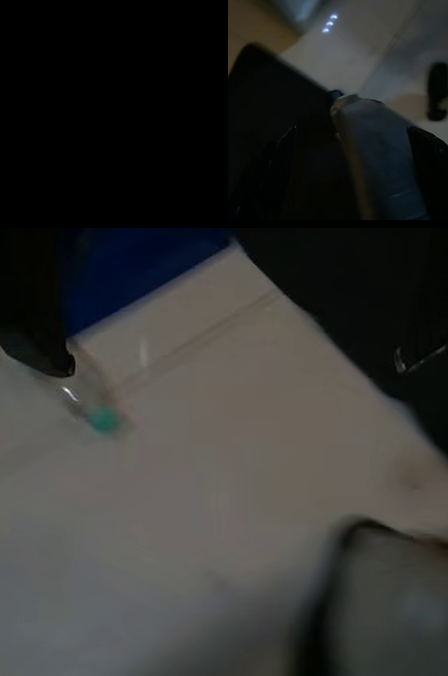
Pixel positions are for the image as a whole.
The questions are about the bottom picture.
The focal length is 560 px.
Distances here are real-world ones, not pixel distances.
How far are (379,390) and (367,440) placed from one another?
0.188 feet

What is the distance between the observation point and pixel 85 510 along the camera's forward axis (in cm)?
53.3

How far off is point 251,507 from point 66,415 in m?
0.221

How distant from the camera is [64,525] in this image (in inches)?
20.80

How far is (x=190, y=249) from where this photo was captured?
65.0cm

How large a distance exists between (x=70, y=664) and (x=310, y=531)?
239mm

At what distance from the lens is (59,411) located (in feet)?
1.912

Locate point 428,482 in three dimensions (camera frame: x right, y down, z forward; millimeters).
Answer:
(186, 28, 517)

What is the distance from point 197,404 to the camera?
57.2cm

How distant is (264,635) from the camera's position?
18.71 inches

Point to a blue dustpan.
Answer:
(123, 263)

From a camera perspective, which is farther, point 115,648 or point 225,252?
point 225,252

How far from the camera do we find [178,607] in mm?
490

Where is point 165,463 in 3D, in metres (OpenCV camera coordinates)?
(-0.058, 0.011, 0.547)

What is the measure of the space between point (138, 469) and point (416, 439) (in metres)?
0.267

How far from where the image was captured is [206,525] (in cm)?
51.7
